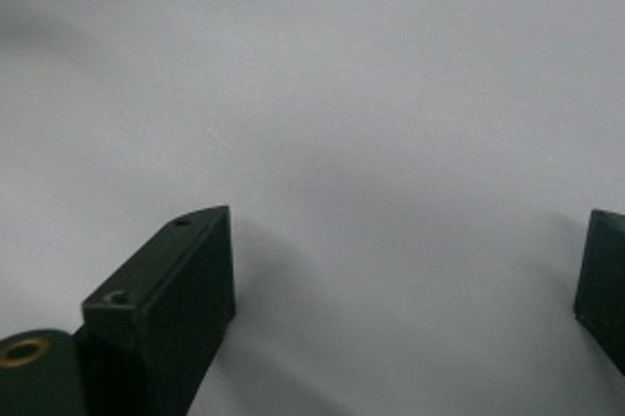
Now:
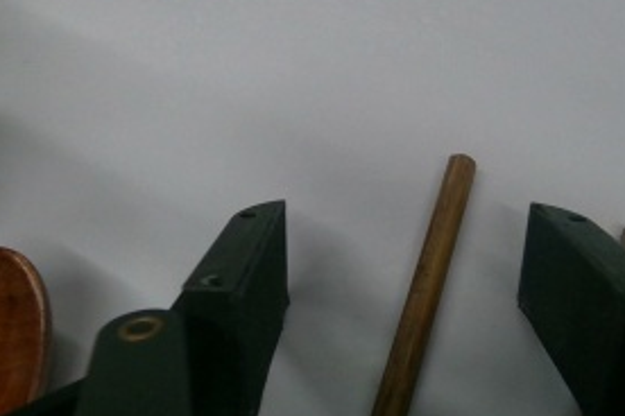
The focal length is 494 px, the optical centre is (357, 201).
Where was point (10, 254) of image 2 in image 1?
out of view
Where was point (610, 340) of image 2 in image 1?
on the gripper
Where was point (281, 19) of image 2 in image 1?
[352, 310]
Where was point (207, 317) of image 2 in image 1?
on the gripper
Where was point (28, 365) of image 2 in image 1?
out of view
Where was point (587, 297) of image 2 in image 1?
on the gripper
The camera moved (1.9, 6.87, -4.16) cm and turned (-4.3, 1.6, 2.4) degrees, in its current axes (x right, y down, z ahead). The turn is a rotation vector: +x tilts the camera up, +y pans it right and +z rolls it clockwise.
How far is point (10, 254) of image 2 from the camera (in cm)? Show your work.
Same point in image 1: out of view, so can't triangulate
Depth by eye: about 9.2 cm
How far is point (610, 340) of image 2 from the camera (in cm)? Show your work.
Same point in image 1: it moves with the camera, so can't triangulate
Depth by eye: about 6.6 cm
